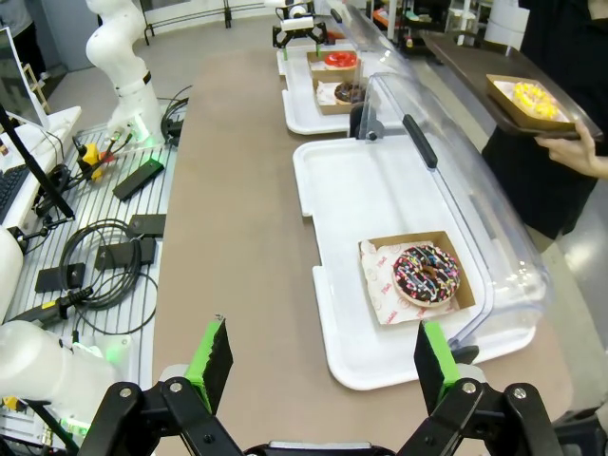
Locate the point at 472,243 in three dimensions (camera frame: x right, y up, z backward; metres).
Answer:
(0.169, -0.008, -0.321)

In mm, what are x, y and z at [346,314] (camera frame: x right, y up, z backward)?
(56, -107, -456)

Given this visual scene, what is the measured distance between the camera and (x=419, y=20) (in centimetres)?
267.9

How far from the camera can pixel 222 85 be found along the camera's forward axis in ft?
2.853

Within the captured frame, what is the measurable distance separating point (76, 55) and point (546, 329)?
14.656ft

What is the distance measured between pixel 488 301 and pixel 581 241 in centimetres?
193.4

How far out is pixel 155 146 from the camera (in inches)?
36.89

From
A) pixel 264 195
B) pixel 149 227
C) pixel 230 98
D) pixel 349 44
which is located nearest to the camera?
pixel 264 195

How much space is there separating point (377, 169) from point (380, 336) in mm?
320

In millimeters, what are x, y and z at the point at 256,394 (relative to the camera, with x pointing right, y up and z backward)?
(-61, -200, -402)

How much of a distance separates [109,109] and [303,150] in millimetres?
2523

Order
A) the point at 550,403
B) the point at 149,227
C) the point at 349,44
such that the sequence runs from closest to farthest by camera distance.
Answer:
the point at 550,403 → the point at 149,227 → the point at 349,44

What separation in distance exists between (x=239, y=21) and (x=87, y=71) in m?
1.865

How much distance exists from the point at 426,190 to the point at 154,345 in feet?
1.680

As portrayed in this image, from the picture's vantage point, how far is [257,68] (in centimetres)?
91.5

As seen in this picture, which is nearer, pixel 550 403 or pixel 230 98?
pixel 550 403

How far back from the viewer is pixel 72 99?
8.584 ft

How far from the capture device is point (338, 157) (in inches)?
25.39

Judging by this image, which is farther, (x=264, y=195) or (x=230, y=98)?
(x=230, y=98)

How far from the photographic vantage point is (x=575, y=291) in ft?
4.582

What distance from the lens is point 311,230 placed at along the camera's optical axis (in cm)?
55.5

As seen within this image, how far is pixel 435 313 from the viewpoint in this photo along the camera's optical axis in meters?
0.438

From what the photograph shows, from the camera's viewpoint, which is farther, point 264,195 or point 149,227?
point 149,227
